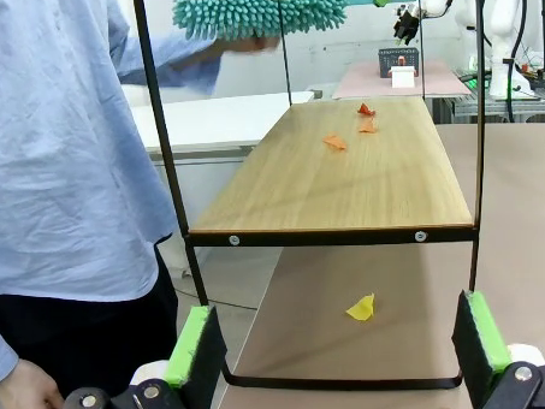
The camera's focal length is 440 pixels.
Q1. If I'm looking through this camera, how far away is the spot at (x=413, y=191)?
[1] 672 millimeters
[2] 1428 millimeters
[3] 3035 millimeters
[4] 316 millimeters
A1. [4] 316 millimeters

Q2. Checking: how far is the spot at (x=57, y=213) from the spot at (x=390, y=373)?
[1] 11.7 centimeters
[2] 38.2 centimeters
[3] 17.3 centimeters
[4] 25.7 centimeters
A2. [2] 38.2 centimeters

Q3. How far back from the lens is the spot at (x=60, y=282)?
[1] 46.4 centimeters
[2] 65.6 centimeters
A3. [1] 46.4 centimeters

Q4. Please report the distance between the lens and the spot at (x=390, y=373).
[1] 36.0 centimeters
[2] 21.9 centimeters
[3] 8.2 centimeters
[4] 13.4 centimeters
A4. [1] 36.0 centimeters

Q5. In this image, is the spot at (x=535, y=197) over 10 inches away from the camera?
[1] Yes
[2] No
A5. [1] Yes

